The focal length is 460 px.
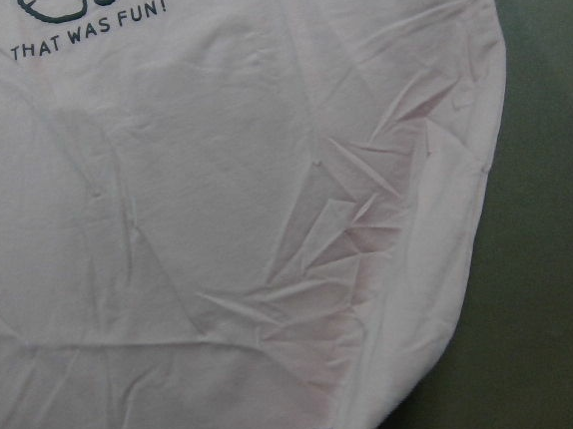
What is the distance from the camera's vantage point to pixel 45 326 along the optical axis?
28.3cm

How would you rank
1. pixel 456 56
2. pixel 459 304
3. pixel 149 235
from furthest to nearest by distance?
pixel 149 235 > pixel 456 56 > pixel 459 304

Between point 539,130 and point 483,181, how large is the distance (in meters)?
0.042

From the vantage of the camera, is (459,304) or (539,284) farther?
(539,284)

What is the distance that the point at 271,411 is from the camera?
0.253 m

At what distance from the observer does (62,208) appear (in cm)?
28.9

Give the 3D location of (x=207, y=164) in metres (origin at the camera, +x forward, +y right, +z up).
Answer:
(0.272, -0.047, 0.030)

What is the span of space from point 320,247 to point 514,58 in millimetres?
146

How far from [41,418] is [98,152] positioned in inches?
6.38

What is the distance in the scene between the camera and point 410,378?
190 millimetres

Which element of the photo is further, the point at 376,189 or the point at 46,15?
the point at 46,15

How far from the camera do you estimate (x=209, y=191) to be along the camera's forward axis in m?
0.270

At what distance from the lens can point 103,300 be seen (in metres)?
0.278

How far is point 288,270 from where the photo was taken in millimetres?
257

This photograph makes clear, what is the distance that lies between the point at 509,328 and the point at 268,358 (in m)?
0.128

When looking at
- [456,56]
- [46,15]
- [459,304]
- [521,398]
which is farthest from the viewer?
[46,15]

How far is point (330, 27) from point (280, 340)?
0.179 m

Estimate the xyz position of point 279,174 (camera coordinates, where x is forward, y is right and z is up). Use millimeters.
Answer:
(262, -4, 23)

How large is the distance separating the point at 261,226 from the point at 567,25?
0.646 feet

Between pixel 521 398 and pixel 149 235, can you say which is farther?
pixel 149 235

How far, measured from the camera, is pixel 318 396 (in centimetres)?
24.9

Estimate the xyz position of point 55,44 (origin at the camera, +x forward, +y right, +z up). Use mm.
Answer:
(302, -150, 111)

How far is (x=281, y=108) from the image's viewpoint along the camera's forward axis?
0.865 ft
